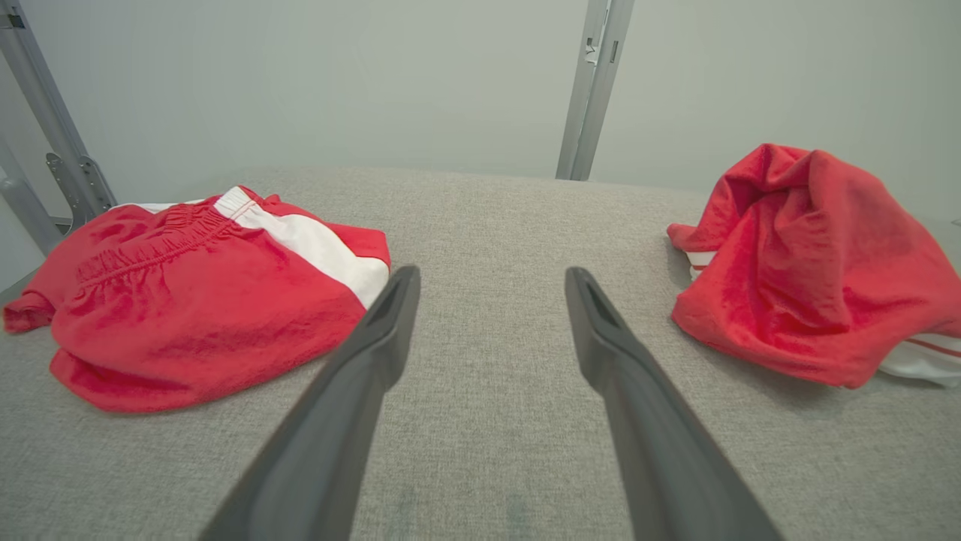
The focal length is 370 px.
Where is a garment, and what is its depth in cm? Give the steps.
Position in the image: (829, 280)
Opposite edges: (814, 151), (814, 380)
Span in pixels = 380 − 151 = 229 px
True span ≈ 12.4 cm
Depth = focal length × true span / span in pixels = 370 × 12.4 / 229 = 20.0 cm
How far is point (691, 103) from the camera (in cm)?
68.0
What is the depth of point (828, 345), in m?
0.192
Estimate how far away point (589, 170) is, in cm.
76.3
